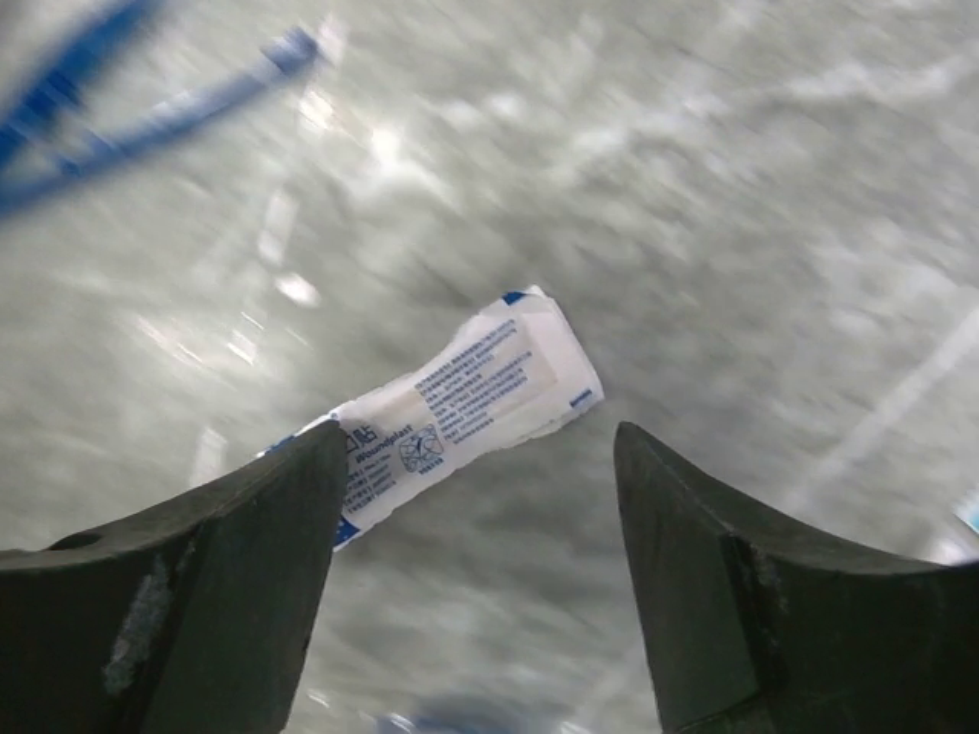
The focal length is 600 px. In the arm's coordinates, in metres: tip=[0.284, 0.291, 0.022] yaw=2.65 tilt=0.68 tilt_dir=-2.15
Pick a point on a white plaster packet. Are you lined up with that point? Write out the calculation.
White plaster packet: pixel (514, 375)
Spot straight below the gripper: (478, 431)
Gap right in the picture ≈ 0.009 m
Gap up in the picture ≈ 0.014 m
Picture right, in the arm's axes = (cos(yaw), sin(yaw)) = (cos(2.65), sin(2.65)) = (-0.882, 0.472)
Picture up, in the arm's axes = (-sin(yaw), cos(yaw)) = (-0.472, -0.882)
Move = gap right * picture right + gap up * picture up = 0.009 * (-0.882, 0.472) + 0.014 * (-0.472, -0.882) = (-0.015, -0.008) m
Target = tip + move = (0.284, 0.291) + (-0.015, -0.008) = (0.269, 0.283) m
Distance to move = sqrt((-0.015)^2 + (-0.008)^2) = 0.017 m
Lined up (within 0.02 m)? 0.017 < 0.02, so yes
